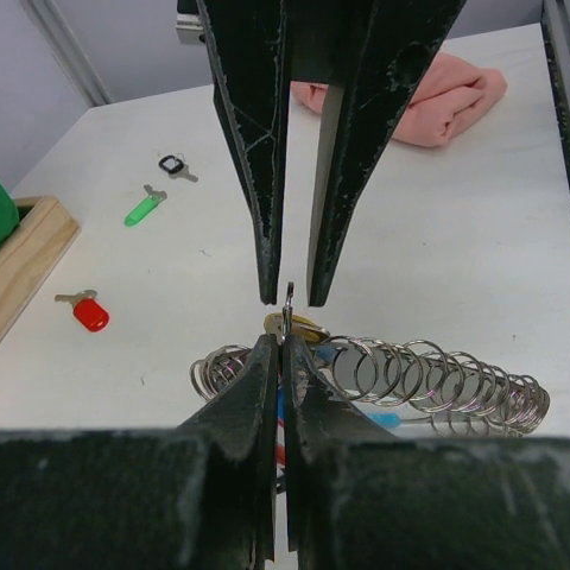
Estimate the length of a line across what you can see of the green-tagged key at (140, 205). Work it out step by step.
True span ~ 4.7 cm
Edge pixels: (125, 219), (156, 191)
Apparent span = sqrt((156 - 125)**2 + (219 - 191)**2) = 42 px
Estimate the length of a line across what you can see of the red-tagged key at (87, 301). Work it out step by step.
True span ~ 2.9 cm
Edge pixels: (75, 316), (96, 293)
Apparent span = sqrt((96 - 75)**2 + (316 - 293)**2) = 31 px
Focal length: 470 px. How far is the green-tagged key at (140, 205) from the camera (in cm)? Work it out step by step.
Distance from the camera = focal length * true span / apparent span = 470 * 4.7 / 42 = 52.6 cm
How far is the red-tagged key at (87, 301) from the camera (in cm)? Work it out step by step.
Distance from the camera = focal length * true span / apparent span = 470 * 2.9 / 31 = 44.0 cm
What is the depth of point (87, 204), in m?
0.57
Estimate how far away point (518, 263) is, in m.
0.33
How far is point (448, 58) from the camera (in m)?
0.43
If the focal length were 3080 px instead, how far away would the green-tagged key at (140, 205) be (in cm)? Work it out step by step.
Distance from the camera = focal length * true span / apparent span = 3080 * 4.7 / 42 = 344.7 cm
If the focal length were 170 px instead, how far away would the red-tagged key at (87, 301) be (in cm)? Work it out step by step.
Distance from the camera = focal length * true span / apparent span = 170 * 2.9 / 31 = 15.9 cm
